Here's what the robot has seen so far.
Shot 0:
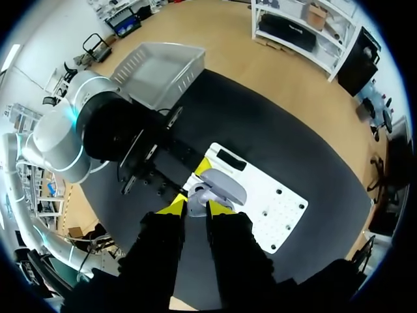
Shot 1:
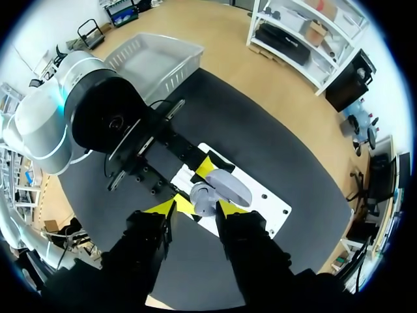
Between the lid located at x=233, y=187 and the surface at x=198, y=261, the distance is 298 mm.
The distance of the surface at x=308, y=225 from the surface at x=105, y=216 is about 595 mm.
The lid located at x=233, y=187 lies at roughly 106 mm from the camera.
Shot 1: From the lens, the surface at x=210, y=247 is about 276 mm away.
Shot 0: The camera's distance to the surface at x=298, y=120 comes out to 303 mm.
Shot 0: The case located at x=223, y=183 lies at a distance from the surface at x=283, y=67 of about 1645 mm.
